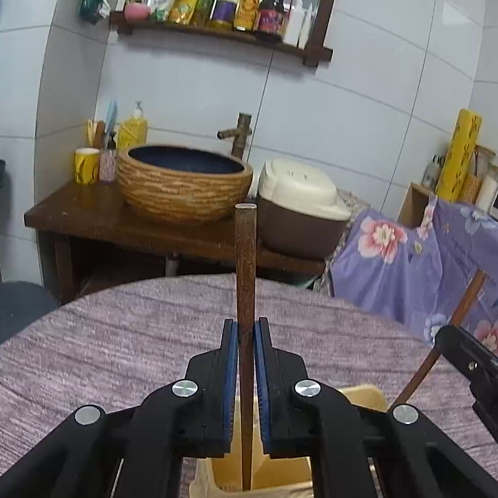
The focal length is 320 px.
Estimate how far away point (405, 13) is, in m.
0.863
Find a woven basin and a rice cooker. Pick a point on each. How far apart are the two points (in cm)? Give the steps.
Woven basin: pixel (183, 183), depth: about 69.8 cm
Rice cooker: pixel (299, 205), depth: about 68.3 cm
Difference in the image plane: about 26.5 cm
Depth difference = 69.8 - 68.3 = 1.5 cm
Distance = sqrt(difference in the image plane^2 + depth difference^2) = sqrt(26.5^2 + 1.5^2) = 26.5 cm
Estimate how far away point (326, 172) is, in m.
1.159
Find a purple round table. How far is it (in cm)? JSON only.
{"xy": [91, 364], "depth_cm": 34.9}
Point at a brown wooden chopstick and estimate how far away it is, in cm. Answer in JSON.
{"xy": [246, 272], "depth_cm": 10.7}
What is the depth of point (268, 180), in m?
0.715
